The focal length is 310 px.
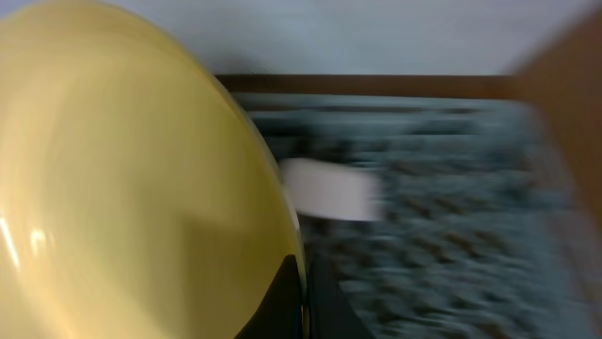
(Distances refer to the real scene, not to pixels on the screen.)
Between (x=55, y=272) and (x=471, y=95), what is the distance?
2.093 feet

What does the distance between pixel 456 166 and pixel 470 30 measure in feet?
0.687

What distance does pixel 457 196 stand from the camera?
454mm

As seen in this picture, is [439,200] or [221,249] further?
[439,200]

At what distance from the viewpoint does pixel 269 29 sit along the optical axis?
15.20 inches

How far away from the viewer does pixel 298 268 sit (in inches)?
3.35

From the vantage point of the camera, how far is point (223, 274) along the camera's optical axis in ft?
0.360

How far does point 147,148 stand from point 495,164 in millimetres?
524

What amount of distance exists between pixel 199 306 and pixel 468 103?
0.440 meters

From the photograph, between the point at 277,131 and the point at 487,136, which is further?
the point at 487,136

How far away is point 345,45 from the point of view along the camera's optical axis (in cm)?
44.2

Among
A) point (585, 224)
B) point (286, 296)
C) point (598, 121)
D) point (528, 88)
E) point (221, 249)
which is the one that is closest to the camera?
point (286, 296)

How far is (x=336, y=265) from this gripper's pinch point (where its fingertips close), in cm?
30.3

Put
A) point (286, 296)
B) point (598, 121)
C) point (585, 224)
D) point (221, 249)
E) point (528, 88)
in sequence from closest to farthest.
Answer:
1. point (286, 296)
2. point (221, 249)
3. point (585, 224)
4. point (598, 121)
5. point (528, 88)

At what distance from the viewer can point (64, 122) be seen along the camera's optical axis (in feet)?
0.380

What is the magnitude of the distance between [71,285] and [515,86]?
72.7 centimetres

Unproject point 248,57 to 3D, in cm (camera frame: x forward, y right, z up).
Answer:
(42.9, -6.9, 15.5)

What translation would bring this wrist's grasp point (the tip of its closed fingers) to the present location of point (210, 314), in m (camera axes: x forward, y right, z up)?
(0.018, -0.033, -0.020)

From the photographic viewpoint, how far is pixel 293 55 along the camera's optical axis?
0.441m

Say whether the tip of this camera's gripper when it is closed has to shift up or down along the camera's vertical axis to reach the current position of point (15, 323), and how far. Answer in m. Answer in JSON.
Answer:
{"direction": "down", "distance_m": 0.032}

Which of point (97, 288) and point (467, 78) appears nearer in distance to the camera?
point (97, 288)

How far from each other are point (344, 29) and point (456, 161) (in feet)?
0.864

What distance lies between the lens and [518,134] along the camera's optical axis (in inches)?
18.09

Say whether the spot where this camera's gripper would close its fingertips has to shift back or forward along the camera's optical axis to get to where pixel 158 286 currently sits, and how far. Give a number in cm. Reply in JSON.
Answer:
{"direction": "forward", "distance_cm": 2.3}

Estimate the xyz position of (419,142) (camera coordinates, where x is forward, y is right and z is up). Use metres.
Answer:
(0.473, 0.188, 0.039)

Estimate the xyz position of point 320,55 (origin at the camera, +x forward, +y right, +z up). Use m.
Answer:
(0.452, 0.033, 0.167)

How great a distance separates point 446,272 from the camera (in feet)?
1.334
